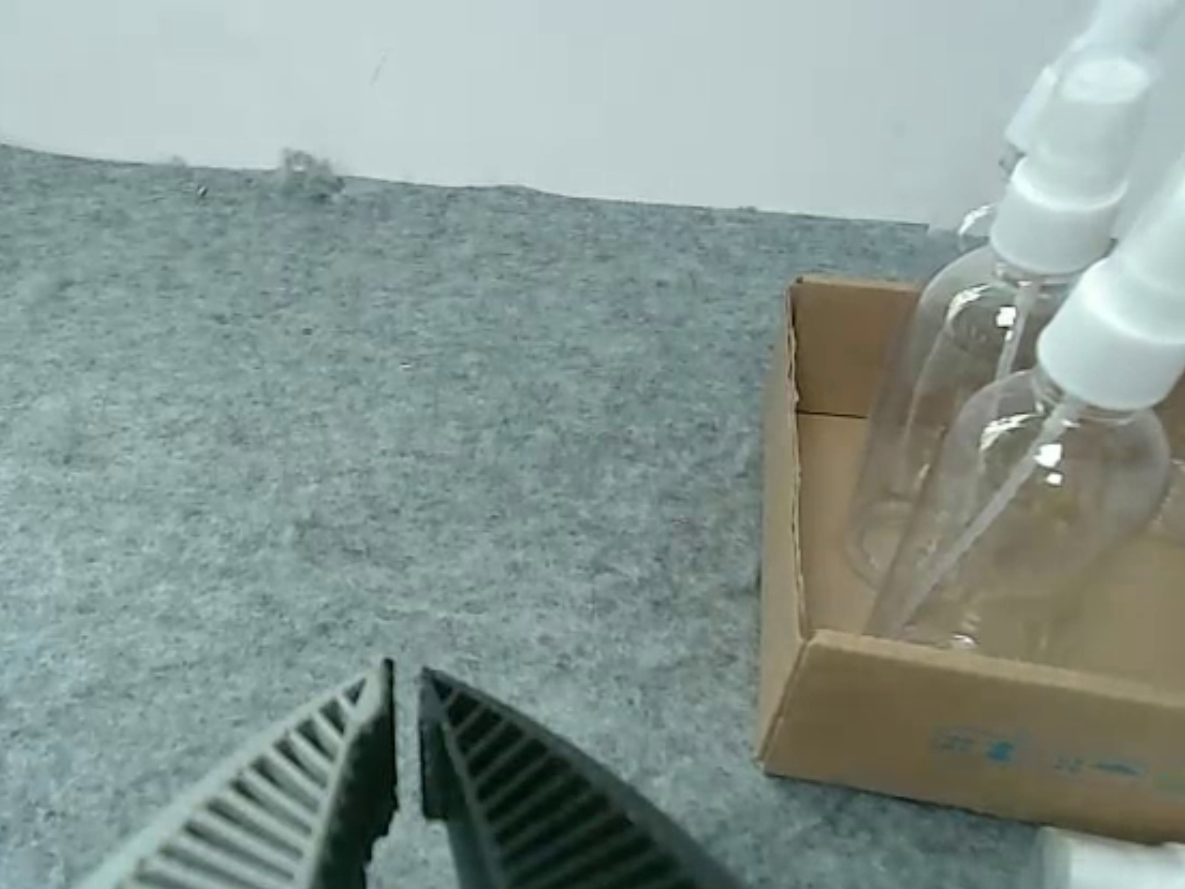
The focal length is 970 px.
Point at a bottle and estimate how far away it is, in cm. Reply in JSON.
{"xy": [979, 316], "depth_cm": 22.3}
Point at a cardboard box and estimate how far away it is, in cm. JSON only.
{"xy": [1055, 756], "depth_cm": 20.3}
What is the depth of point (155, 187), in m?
0.43
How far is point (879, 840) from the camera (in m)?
0.22
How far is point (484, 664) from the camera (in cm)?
26.2
